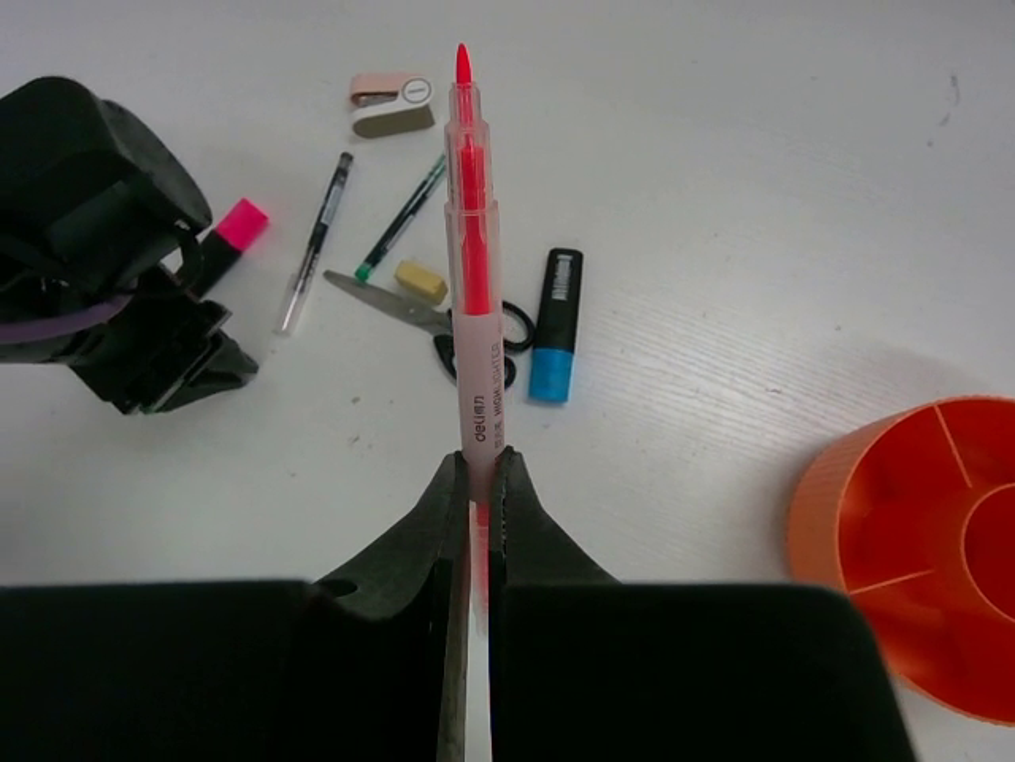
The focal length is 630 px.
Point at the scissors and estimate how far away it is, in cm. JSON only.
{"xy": [397, 305], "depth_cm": 43.4}
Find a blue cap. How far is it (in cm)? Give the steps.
Position in the image: (551, 364)
Opposite edges: (547, 400), (554, 350)
Span in pixels = √((554 - 547)² + (400 - 350)²) = 50 px
True span ≈ 3.3 cm
Depth = focal length · true span / span in pixels = 630 · 3.3 / 50 = 41.6 cm
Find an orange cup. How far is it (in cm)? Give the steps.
Position in the image: (904, 508)
Opposite edges: (901, 415), (901, 677)
Span in pixels = 677 - 415 = 262 px
True span ≈ 12.9 cm
Depth = focal length · true span / span in pixels = 630 · 12.9 / 262 = 31.0 cm
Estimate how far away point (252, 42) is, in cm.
49.2
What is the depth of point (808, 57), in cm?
45.4
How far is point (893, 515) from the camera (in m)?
0.330
